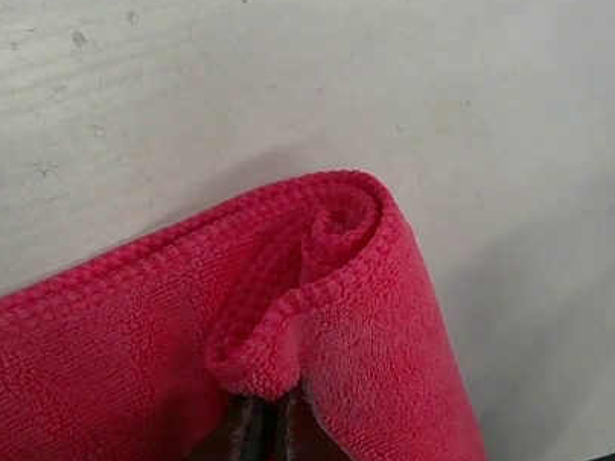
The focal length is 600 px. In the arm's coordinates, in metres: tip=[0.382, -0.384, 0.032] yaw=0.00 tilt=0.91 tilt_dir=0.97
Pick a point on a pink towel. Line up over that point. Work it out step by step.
Pink towel: at (43, 390)
Where the gripper would land: (278, 385)
Error right in the image ≈ -0.051 m
Error up in the image ≈ 0.005 m
Image right, in the arm's axes = (cos(yaw), sin(yaw)) = (cos(0.00), sin(0.00)) = (1.000, 0.000)
Image up, in the arm's axes = (-sin(yaw), cos(yaw)) = (0.000, 1.000)
Move = error right × image right + error up × image up = -0.051 × (1.000, 0.000) + 0.005 × (0.000, 1.000) = (-0.051, 0.005) m
Goal = tip + move = (0.382, -0.384) + (-0.051, 0.005) = (0.331, -0.379) m
Length of the move = √((-0.051)² + 0.005²) = 0.051 m
Already lined up (within 0.02 m)? 0.051 ≥ 0.02, so no
